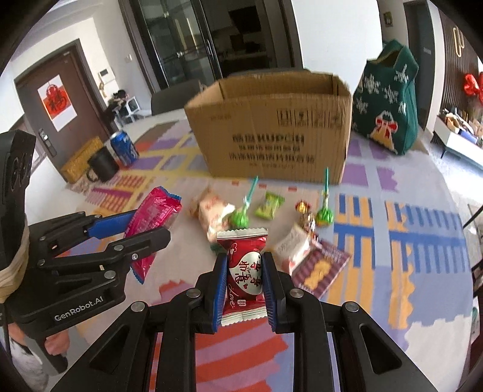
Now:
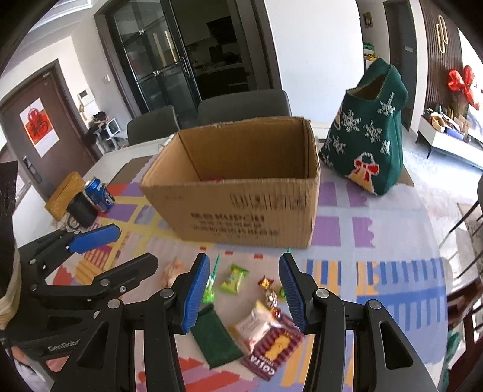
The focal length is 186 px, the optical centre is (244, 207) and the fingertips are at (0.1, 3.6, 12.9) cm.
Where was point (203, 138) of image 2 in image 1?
[242, 86]
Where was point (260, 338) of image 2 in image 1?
[300, 261]
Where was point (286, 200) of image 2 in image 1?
[325, 116]
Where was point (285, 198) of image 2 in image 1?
[325, 114]
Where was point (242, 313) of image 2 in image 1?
[279, 237]
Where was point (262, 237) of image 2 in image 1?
[298, 166]
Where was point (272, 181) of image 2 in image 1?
[315, 96]
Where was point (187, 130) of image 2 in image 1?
[226, 80]
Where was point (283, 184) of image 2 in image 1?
[324, 100]
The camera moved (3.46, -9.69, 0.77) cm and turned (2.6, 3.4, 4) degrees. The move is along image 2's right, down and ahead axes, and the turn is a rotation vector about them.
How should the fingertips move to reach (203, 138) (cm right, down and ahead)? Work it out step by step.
In image 1: (242, 86)
Lens distortion: too large to triangulate
Depth by eye: about 31.0 cm
Right of the camera: about -7.2 cm
Down from the camera: about -12.4 cm
Offset = (right, down, depth) - fingertips = (-7.2, -12.4, 31.0) - (0.1, 3.6, 12.9) = (-7.3, -16.0, 18.1) cm
If I closed now, would that point be between the fingertips? no
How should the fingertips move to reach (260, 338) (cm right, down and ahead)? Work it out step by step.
In image 1: (300, 261)
Lens distortion: too large to triangulate
Depth by eye: about 18.6 cm
Right of the camera: about 2.0 cm
Down from the camera: about 16.0 cm
Offset = (right, down, depth) - fingertips = (2.0, 16.0, 18.6) - (0.1, 3.6, 12.9) = (1.9, 12.4, 5.7) cm
If I closed now, would that point be between the fingertips? no
